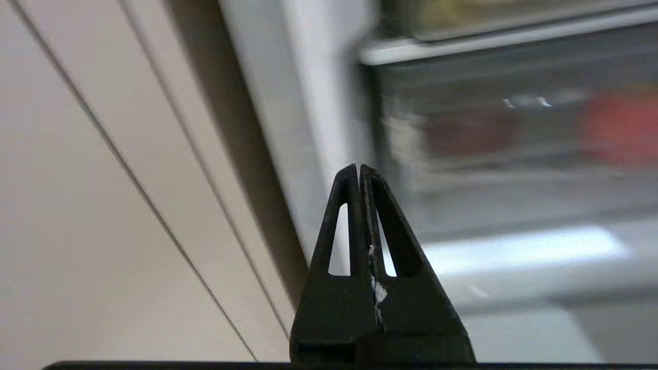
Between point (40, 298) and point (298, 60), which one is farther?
point (40, 298)

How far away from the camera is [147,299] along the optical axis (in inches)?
10.36

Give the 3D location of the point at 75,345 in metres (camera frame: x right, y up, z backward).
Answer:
(-0.218, -0.134, -0.290)

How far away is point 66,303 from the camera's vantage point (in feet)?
0.85

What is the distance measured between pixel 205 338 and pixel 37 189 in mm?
174

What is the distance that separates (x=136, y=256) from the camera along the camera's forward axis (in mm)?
237

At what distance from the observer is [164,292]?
260mm

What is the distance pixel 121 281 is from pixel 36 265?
0.177 ft

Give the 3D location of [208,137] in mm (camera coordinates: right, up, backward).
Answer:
(-67, 29, -190)

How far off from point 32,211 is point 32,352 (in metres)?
0.16

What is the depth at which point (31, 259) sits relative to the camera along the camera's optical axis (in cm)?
23.1

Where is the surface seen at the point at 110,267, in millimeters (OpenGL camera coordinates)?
(-156, -56, -241)

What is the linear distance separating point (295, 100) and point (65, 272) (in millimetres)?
207

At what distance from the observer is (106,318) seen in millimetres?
272

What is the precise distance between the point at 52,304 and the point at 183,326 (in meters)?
0.10

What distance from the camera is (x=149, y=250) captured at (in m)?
0.24

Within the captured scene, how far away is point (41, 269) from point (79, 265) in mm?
25

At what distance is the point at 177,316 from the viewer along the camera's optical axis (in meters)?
0.28

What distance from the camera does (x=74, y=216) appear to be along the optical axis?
21.4 cm
